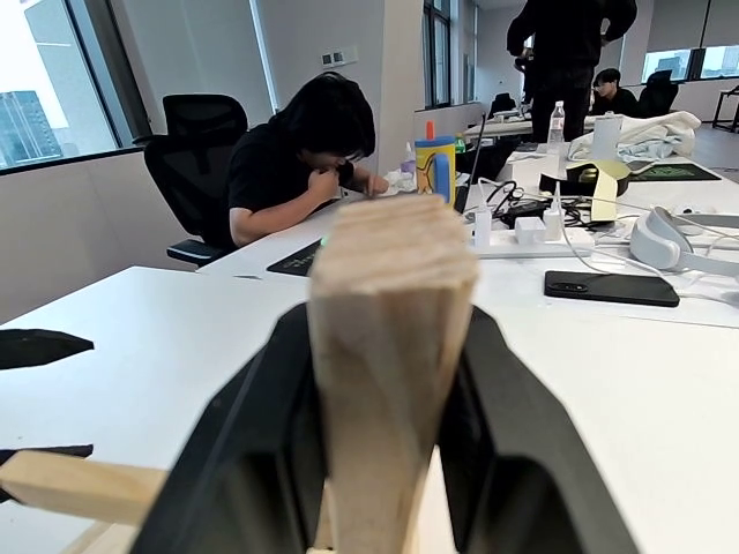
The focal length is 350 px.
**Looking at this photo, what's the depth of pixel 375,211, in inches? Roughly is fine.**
About 3 in.

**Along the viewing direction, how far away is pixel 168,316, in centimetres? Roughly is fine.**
About 52 cm.

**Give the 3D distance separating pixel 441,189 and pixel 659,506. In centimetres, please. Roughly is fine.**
It comes to 62 cm.

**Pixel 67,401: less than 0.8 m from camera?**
Yep

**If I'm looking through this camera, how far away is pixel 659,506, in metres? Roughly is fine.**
I'd say 0.22 m.

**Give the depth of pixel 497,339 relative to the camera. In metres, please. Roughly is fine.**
Its depth is about 0.07 m.

